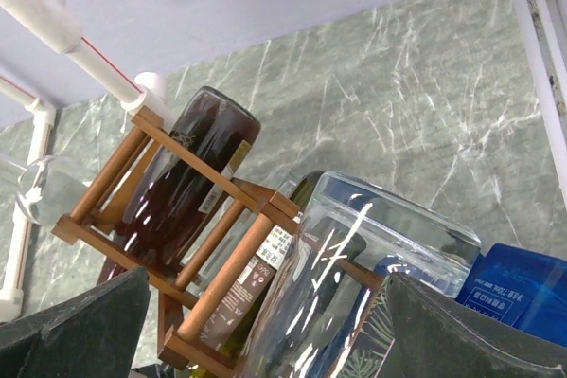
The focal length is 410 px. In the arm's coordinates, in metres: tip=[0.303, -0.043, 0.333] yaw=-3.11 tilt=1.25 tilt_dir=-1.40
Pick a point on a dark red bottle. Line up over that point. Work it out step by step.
Dark red bottle: pixel (217, 130)
Where the gripper would land: (314, 301)
Gap right in the picture: about -0.120 m
Gap up in the picture: about 0.180 m
Picture right, in the arm's axes = (cos(yaw), sin(yaw)) = (cos(-3.11), sin(-3.11)) = (-1.000, -0.032)
Picture up, in the arm's axes = (-sin(yaw), cos(yaw)) = (0.032, -1.000)
Move = gap right * picture right + gap up * picture up = -0.120 * (-1.000, -0.032) + 0.180 * (0.032, -1.000) = (0.126, -0.176) m
New position = tip + move = (0.303, -0.043) + (0.126, -0.176) = (0.429, -0.219) m
Distance to move = sqrt(0.126^2 + (-0.176)^2) = 0.216 m
Lined up before the move (within 0.02 m)? 0.216 >= 0.02, so no
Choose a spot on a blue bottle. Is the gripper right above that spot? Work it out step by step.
Blue bottle: pixel (523, 288)
Where the gripper would land: (314, 301)
Gap right in the picture: about 0.103 m
Gap up in the picture: about 0.018 m
Picture right, in the arm's axes = (cos(yaw), sin(yaw)) = (cos(-3.11), sin(-3.11)) = (-1.000, -0.032)
Picture up, in the arm's axes = (-sin(yaw), cos(yaw)) = (0.032, -1.000)
Move = gap right * picture right + gap up * picture up = 0.103 * (-1.000, -0.032) + 0.018 * (0.032, -1.000) = (-0.102, -0.021) m
New position = tip + move = (0.303, -0.043) + (-0.102, -0.021) = (0.201, -0.064) m
Distance to move = sqrt((-0.102)^2 + (-0.021)^2) = 0.104 m
Lined up (within 0.02 m)? 0.104 >= 0.02, so no
